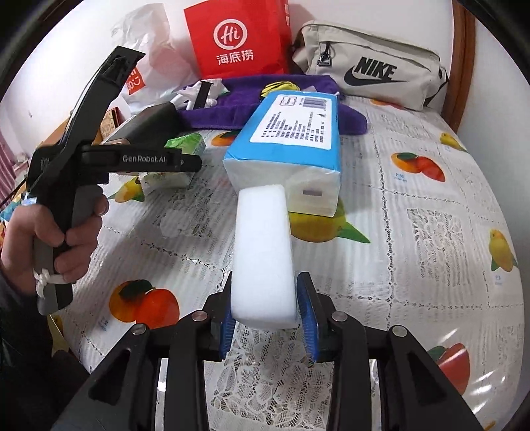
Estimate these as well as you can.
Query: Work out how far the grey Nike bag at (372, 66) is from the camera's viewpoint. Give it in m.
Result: around 0.286 m
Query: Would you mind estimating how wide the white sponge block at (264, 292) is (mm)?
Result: around 31 mm
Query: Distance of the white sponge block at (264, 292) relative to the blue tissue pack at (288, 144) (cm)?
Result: around 10.7 cm
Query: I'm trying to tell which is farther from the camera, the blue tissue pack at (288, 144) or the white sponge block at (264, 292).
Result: the blue tissue pack
